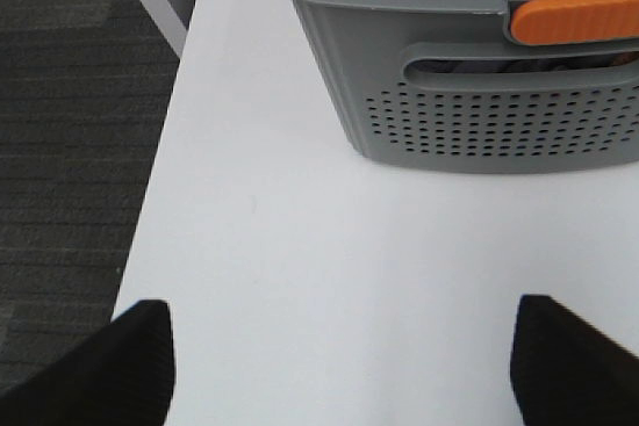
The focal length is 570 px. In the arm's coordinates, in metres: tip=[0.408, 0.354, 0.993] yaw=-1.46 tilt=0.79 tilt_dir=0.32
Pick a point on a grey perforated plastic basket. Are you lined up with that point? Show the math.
Grey perforated plastic basket: at (407, 115)
Going straight down, the gripper lands at: (416, 403)
Gap right in the picture ~ 0.006 m
Gap up in the picture ~ 0.157 m
Picture right, in the arm's axes = (cos(yaw), sin(yaw)) = (cos(-1.46), sin(-1.46)) = (0.111, -0.994)
Picture up, in the arm's axes = (-sin(yaw), cos(yaw)) = (0.994, 0.111)
Move = gap right * picture right + gap up * picture up = 0.006 * (0.111, -0.994) + 0.157 * (0.994, 0.111) = (0.157, 0.011) m
Target = tip + move = (0.408, 0.354) + (0.157, 0.011) = (0.565, 0.365) m
Length of the move = sqrt(0.157**2 + 0.011**2) = 0.157 m
Lined up (within 0.02 m)? 0.157 >= 0.02, so no
